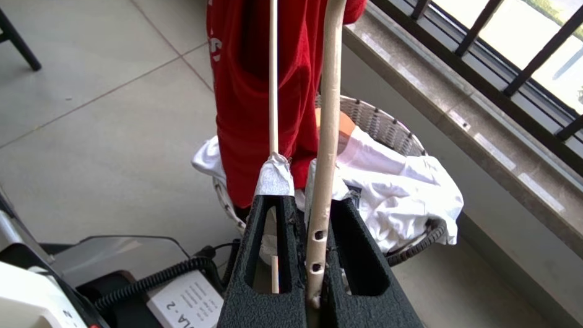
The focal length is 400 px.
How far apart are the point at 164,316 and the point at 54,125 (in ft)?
2.291

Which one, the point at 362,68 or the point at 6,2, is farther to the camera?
the point at 6,2

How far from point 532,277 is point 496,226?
13.5cm

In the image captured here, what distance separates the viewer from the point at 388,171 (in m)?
0.688

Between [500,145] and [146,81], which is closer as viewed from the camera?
[500,145]

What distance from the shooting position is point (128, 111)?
1086 millimetres

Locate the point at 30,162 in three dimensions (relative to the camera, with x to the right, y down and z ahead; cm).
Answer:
(-66.1, -0.5, 97.9)

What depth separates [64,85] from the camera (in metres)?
1.103

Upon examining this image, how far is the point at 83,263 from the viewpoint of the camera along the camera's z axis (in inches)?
25.14

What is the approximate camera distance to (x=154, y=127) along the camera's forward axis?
107.0 cm

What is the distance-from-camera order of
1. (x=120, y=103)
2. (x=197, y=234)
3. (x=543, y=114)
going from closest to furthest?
(x=543, y=114), (x=197, y=234), (x=120, y=103)

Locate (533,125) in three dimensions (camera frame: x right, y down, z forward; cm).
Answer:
(45.7, -7.1, 79.6)

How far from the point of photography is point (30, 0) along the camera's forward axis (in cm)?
124.7

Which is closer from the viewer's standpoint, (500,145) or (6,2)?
(500,145)

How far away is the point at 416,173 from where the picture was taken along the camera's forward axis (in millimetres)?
671

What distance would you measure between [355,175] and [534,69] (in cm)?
38.0

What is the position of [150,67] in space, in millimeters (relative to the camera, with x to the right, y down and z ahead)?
(-412, -283, 1169)

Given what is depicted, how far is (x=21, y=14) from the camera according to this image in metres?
1.214

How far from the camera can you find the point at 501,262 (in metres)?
0.950

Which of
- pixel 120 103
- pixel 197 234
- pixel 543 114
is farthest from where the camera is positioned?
pixel 120 103

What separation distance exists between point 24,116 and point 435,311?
45.11 inches

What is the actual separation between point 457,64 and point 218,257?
659 mm

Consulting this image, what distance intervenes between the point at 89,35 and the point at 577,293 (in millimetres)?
1398
